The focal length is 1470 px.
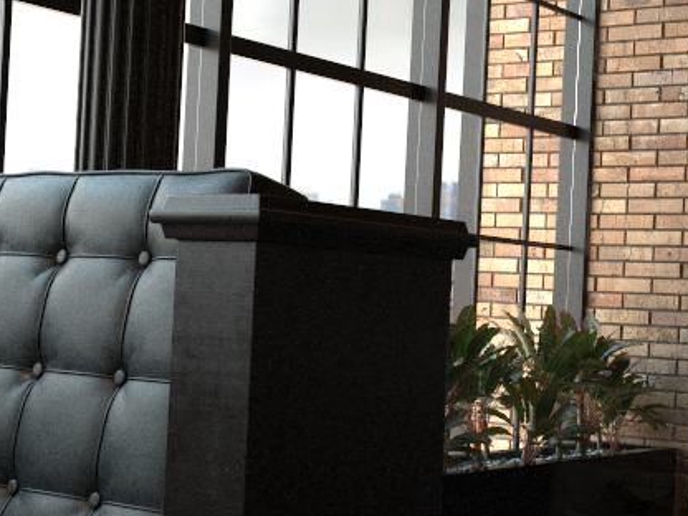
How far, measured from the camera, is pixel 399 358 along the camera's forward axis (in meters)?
2.08

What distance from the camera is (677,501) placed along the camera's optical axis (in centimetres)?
637

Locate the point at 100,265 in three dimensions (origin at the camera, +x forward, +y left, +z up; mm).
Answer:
(2178, 354, -11)

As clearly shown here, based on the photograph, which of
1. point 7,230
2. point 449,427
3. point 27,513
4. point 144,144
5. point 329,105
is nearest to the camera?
point 27,513

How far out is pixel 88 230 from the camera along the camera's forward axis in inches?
95.6

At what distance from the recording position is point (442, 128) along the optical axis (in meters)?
5.79

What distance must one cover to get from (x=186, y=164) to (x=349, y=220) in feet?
9.63

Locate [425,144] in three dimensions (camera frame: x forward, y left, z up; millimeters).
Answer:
(5790, -324, 447)

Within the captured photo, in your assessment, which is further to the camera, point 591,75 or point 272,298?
point 591,75

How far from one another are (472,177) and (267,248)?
4316 mm

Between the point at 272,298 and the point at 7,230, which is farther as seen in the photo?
the point at 7,230

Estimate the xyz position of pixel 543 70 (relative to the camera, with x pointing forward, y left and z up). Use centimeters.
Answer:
(654, -89, 84)

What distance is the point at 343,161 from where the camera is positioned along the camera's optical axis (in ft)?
17.9

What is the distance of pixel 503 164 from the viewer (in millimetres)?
6302

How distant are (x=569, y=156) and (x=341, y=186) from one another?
1.69m

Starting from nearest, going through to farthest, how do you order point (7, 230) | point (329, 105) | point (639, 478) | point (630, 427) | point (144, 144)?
point (7, 230), point (144, 144), point (329, 105), point (639, 478), point (630, 427)

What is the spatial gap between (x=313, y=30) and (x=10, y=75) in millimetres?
1356

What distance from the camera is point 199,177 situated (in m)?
2.12

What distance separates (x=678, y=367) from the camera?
6406 mm

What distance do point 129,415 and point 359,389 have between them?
1.06 ft

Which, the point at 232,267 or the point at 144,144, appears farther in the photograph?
the point at 144,144

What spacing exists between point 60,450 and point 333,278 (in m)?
0.49

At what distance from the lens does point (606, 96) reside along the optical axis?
6.71 meters
